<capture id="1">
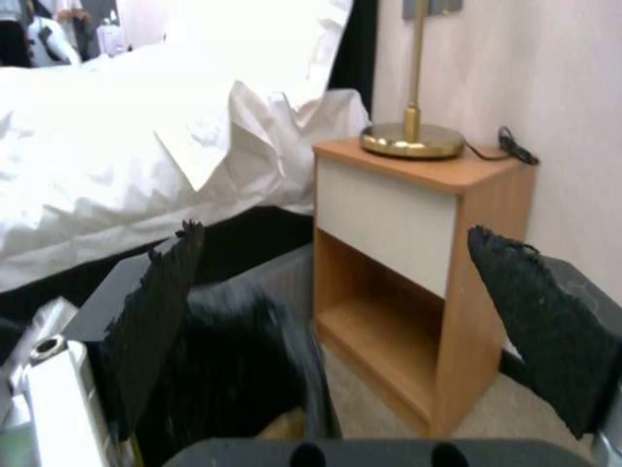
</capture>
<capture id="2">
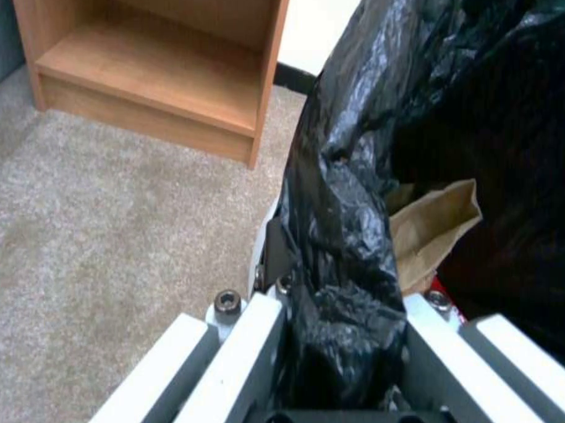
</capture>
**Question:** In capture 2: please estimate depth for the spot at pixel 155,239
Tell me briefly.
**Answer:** Close to 450 mm.

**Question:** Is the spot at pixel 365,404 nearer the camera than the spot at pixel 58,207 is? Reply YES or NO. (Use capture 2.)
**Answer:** YES.

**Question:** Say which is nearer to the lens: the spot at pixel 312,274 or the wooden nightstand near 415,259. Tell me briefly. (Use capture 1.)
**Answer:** It looks like the wooden nightstand near 415,259 is nearer.

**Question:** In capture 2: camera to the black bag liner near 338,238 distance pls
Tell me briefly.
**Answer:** The depth is 87 mm.

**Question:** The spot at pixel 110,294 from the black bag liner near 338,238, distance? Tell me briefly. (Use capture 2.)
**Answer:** About 384 mm.

